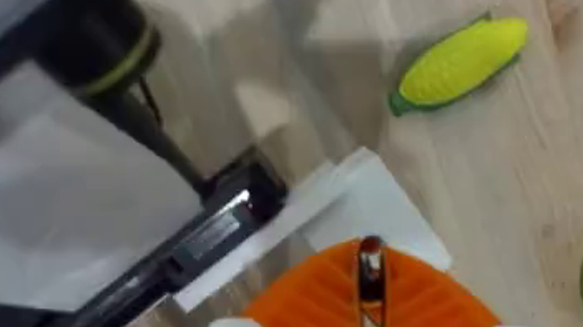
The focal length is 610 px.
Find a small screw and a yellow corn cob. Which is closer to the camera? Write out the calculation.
Small screw: pixel (369, 258), depth ≈ 18.7 cm
Yellow corn cob: pixel (460, 63), depth ≈ 35.2 cm
Compare the depths: 18.7 < 35.2
Closer: small screw
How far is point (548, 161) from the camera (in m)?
0.400
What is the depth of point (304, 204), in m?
0.209
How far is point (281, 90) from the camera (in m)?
0.377
